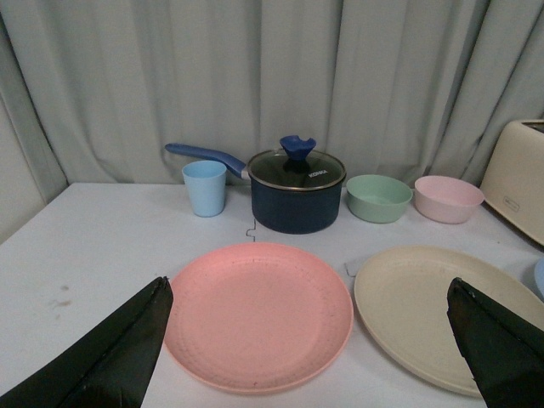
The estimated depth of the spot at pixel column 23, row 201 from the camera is 59.6 cm.
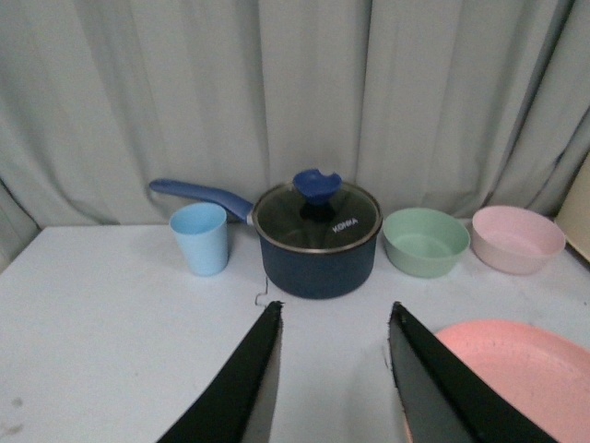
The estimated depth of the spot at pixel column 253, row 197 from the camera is 57.0 cm.
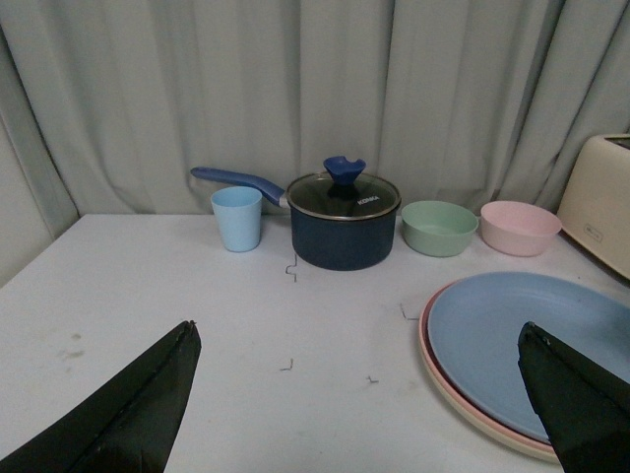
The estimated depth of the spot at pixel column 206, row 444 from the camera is 34.3 cm.
